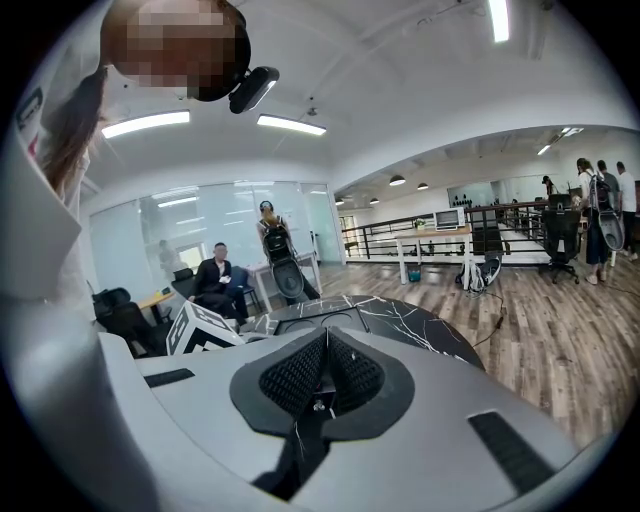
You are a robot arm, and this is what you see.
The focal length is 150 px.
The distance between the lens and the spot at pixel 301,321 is 42 centimetres.
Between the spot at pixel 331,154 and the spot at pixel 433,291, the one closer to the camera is the spot at pixel 433,291.
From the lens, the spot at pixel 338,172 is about 370 centimetres away.
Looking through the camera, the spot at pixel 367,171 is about 312 centimetres away.
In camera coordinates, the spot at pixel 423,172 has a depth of 404 centimetres.
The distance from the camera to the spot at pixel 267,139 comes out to 279 centimetres.
